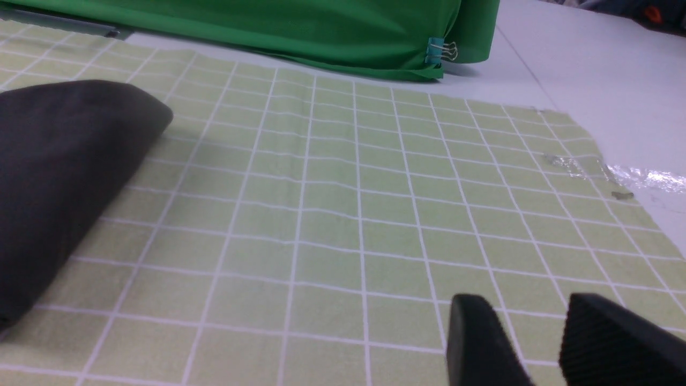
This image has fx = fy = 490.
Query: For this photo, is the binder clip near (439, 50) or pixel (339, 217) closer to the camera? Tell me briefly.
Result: The closer one is pixel (339, 217).
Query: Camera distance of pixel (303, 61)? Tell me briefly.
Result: Depth: 0.632 meters.
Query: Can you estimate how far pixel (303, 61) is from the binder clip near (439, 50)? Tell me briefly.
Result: Best guess: 0.179 meters.
